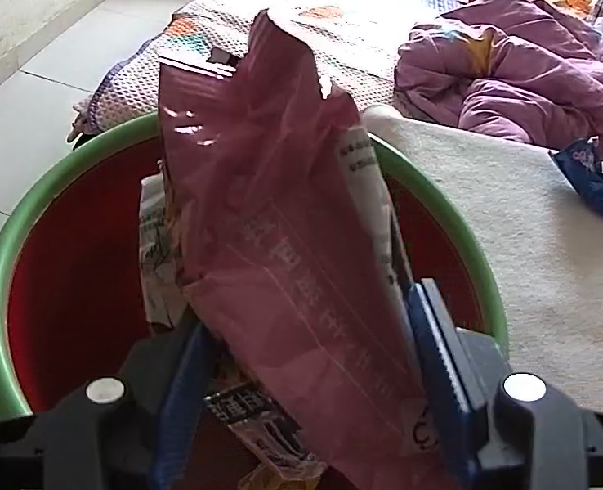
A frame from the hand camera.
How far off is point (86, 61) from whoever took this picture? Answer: It's about 164.7cm away.
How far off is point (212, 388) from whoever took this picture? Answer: It's about 11.0cm away.
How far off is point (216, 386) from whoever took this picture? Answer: It's about 11.0cm away.
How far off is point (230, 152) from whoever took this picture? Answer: It's about 10.1cm away.
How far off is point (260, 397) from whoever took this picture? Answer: It's about 10.7cm away.
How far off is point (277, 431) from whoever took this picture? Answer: It's about 11.1cm away.
